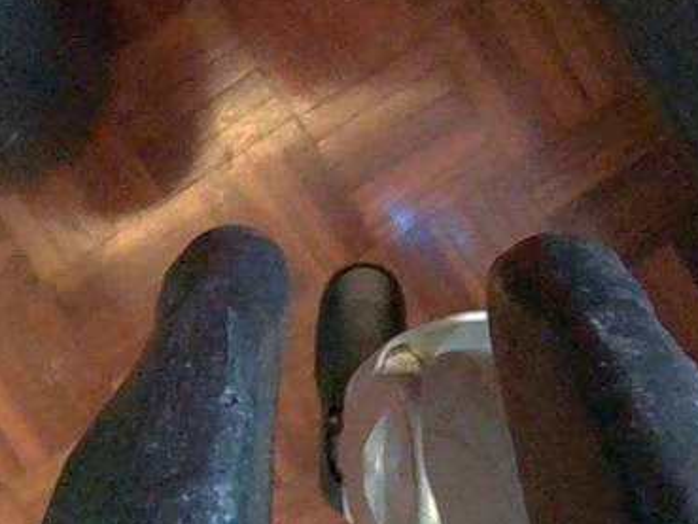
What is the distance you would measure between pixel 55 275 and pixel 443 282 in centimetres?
32.3

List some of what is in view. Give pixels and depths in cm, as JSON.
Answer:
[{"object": "wooden floor", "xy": [292, 61], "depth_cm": 62.0}, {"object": "dark round bin", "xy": [8, 23], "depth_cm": 35.5}]

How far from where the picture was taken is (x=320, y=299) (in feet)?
2.084

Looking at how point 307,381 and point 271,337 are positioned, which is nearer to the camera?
point 271,337

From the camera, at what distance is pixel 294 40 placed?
618 mm

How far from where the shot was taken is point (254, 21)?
0.616 meters

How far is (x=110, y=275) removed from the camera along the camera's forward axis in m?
0.633

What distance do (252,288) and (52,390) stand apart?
615 millimetres

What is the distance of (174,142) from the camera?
624 millimetres

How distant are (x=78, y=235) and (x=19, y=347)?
10.7 cm

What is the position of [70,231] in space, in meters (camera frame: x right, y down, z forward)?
(-0.233, -0.026, 0.630)

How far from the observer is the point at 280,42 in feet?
2.027

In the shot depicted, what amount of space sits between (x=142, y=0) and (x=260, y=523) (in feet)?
2.024

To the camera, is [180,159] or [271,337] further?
[180,159]

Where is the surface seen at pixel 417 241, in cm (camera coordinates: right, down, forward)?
(5.4, -1.8, 63.4)

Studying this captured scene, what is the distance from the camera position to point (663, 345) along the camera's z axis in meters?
0.074

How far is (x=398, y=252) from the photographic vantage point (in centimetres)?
63.5
